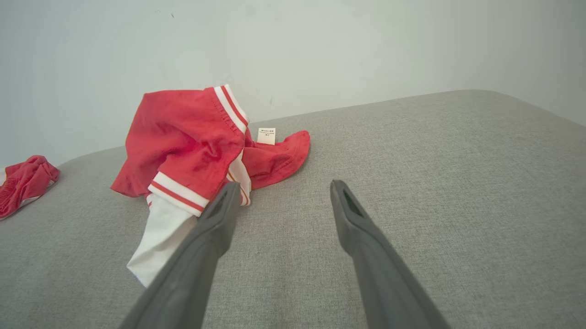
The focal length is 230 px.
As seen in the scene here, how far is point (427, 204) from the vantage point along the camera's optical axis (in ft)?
0.671

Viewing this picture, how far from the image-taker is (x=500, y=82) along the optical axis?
0.569 metres

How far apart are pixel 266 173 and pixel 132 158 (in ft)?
0.466

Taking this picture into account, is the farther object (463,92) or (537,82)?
(537,82)

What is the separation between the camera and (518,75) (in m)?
0.556

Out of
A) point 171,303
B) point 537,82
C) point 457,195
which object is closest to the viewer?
point 171,303

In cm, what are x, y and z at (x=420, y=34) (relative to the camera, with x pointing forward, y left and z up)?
(52.7, -30.6, 35.6)

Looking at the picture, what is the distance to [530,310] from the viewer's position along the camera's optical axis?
5.23 inches

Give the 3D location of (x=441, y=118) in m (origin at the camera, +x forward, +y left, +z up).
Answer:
(0.331, -0.220, 0.094)

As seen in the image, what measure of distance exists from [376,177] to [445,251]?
0.317 ft

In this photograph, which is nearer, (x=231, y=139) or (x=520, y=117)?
(x=231, y=139)

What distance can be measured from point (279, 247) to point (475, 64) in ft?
2.268

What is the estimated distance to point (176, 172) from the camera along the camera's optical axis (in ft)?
0.608

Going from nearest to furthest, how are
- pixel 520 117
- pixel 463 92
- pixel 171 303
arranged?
pixel 171 303, pixel 520 117, pixel 463 92

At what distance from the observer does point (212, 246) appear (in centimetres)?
8.0

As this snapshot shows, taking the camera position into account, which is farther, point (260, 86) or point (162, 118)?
point (260, 86)

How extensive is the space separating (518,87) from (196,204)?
2.722 ft

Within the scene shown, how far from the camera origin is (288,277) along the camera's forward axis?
0.178 metres

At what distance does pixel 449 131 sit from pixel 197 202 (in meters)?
0.318

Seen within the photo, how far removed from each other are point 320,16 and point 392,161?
0.454 m

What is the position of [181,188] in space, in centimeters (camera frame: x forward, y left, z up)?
(18.1, 9.1, -0.6)

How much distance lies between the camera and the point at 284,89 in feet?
2.048

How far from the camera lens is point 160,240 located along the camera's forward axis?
182 millimetres
